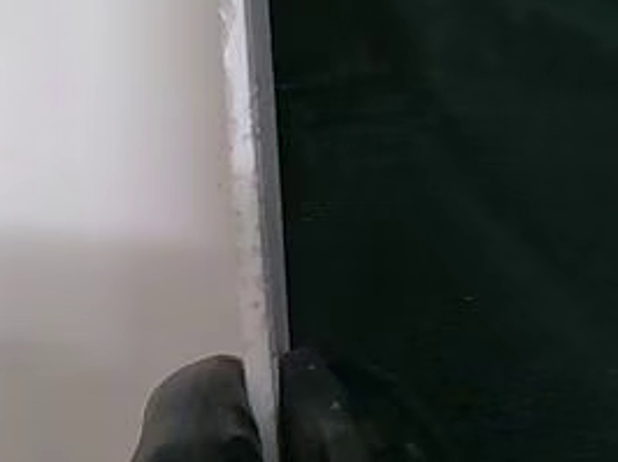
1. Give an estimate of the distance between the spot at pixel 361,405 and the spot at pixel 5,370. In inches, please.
3.7
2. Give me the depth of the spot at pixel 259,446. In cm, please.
7.9
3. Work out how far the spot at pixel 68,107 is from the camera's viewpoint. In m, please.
0.171
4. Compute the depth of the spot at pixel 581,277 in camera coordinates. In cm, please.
15.6
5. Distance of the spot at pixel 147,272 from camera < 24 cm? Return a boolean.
true
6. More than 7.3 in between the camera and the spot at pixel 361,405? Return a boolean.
false
